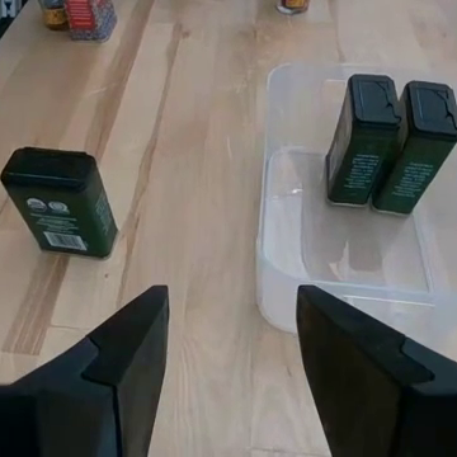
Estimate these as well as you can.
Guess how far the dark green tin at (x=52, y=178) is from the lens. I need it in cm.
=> It's 25 centimetres away.
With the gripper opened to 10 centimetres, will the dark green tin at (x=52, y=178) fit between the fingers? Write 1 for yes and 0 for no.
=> 1
